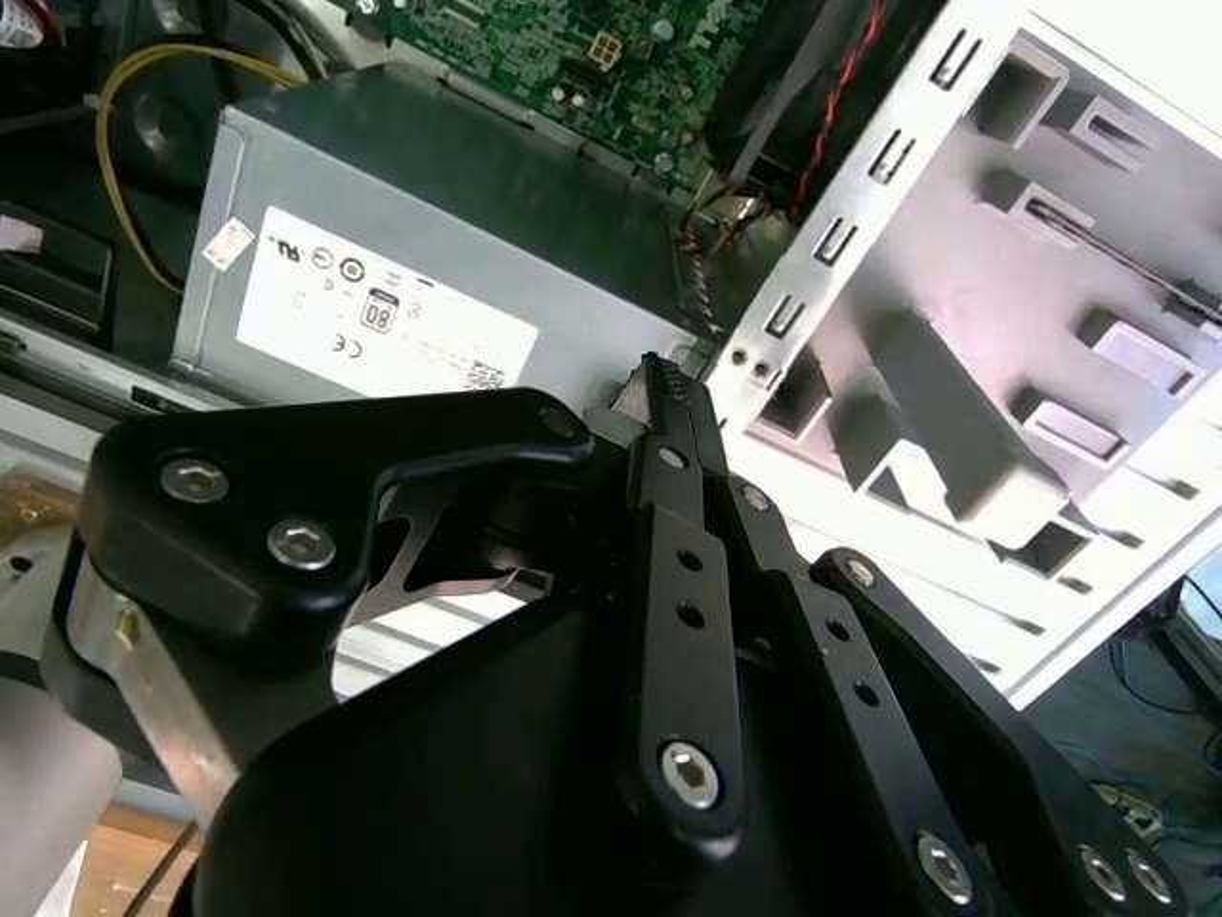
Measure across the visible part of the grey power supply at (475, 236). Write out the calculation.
Real size ≈ 15.2 cm
Opposite edges: (199, 231), (671, 240)
Apparent size = sqrt((671 - 199)^2 + (240 - 231)^2) = 472 px
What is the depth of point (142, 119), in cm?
32.5
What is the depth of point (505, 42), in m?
0.299
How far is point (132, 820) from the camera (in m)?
0.617
